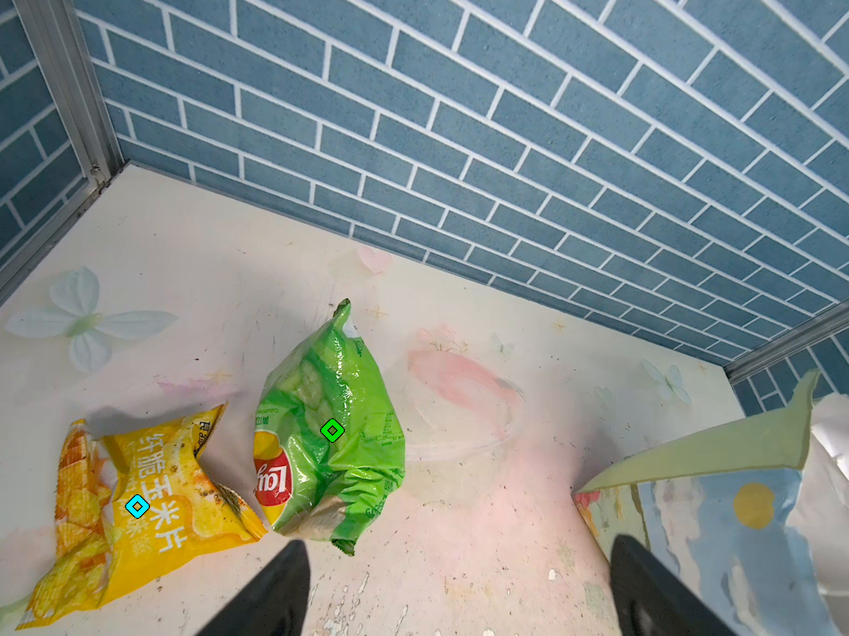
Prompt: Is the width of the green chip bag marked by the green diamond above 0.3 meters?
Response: no

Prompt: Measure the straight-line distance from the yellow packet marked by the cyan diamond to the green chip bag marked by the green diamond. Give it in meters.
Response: 0.138 meters

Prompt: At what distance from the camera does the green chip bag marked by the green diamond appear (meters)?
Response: 0.273 meters

